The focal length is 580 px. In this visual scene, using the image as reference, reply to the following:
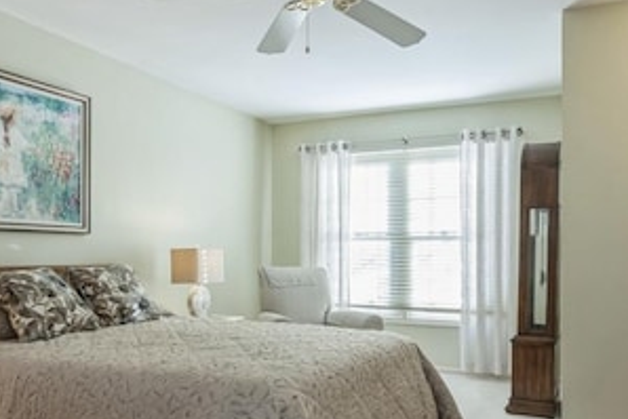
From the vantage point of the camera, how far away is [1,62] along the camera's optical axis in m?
3.46

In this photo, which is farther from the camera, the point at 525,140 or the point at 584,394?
the point at 525,140

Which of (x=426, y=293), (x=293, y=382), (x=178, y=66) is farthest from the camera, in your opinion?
(x=426, y=293)

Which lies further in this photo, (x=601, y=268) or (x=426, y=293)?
(x=426, y=293)

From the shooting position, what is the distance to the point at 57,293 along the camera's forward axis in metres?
3.07

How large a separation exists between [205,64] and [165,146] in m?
0.79

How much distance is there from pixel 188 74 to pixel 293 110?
136 centimetres

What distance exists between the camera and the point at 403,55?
4073 millimetres

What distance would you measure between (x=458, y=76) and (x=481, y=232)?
142cm

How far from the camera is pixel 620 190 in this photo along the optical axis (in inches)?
122

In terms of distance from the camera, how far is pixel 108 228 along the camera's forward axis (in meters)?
4.12

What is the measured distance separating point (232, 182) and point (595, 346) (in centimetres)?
351

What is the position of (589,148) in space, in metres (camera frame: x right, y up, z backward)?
(1.54, 0.33, -3.18)

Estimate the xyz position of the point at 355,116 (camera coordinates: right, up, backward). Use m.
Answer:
(0.42, 0.91, -5.80)

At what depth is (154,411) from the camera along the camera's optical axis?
206cm

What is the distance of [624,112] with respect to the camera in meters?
3.11

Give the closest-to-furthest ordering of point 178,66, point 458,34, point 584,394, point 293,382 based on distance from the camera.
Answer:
1. point 293,382
2. point 584,394
3. point 458,34
4. point 178,66

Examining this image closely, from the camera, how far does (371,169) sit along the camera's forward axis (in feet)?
18.9

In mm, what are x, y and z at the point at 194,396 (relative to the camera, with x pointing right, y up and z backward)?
(-414, -662, -2012)

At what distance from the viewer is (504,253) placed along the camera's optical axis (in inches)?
198

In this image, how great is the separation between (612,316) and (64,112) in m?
3.51

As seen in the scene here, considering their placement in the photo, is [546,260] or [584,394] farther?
[546,260]

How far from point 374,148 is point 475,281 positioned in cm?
161
